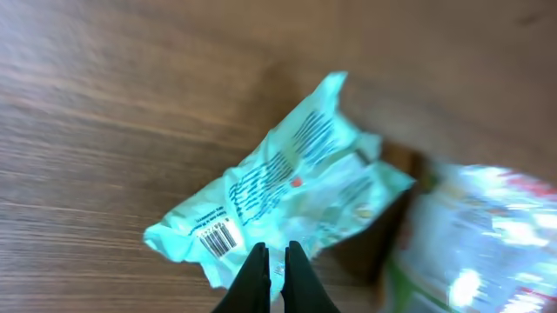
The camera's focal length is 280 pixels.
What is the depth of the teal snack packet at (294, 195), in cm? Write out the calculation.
True span ≈ 11.1 cm
Endpoints: (204, 272), (369, 133)
Apparent span = sqrt((369 - 204)^2 + (272 - 133)^2) = 216 px
Depth = focal length * true span / apparent span = 280 * 11.1 / 216 = 14.4 cm
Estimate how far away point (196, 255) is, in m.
0.140
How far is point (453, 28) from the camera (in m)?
0.186
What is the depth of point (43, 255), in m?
0.137
